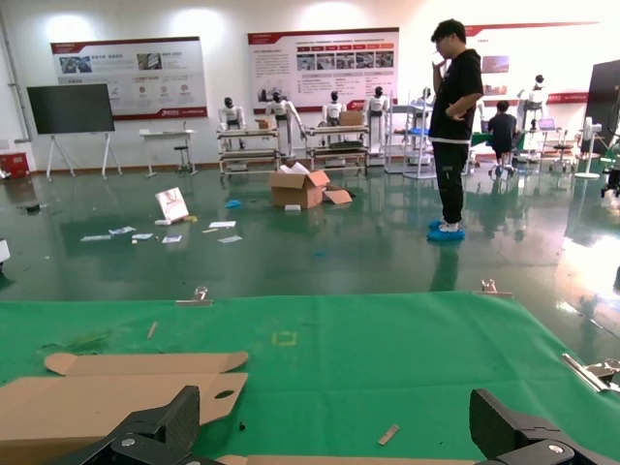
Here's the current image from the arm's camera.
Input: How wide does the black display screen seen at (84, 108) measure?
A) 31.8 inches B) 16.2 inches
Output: A
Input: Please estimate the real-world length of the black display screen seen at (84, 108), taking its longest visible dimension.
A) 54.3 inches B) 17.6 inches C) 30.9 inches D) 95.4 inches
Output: A
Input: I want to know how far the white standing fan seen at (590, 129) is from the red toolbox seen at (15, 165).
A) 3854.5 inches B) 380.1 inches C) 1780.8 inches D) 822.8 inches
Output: B
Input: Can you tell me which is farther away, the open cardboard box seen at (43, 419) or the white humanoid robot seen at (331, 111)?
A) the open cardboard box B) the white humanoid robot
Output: B
